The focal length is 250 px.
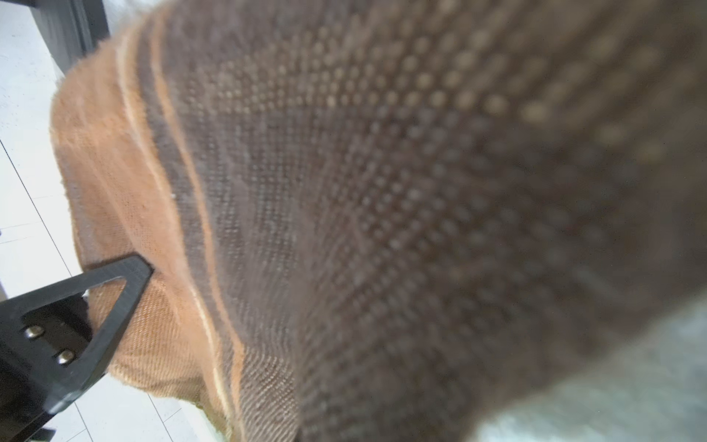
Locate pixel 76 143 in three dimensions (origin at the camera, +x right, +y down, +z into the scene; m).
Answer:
(-0.123, -0.035, 0.112)

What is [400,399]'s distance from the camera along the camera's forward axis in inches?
2.49

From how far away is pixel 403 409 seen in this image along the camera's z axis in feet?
0.206

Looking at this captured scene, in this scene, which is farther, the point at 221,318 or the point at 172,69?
the point at 221,318

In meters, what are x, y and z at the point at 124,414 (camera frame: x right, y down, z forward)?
(-0.577, 0.456, 0.639)

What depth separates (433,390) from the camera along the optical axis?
6.1cm

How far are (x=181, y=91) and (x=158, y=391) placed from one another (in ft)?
0.767

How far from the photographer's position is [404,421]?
0.204ft

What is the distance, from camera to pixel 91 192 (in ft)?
0.445

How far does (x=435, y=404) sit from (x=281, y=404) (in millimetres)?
43

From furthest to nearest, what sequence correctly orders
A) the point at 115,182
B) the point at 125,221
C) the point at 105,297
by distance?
the point at 105,297 → the point at 125,221 → the point at 115,182

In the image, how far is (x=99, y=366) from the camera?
6.37 inches

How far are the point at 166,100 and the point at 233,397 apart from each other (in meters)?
0.136

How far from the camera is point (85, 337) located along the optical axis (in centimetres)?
17.0

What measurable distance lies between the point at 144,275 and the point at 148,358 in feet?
0.214

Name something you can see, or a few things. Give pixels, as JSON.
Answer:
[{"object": "scarf", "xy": [344, 191]}]

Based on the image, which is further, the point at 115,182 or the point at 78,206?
the point at 78,206

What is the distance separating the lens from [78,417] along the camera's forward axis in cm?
60.2
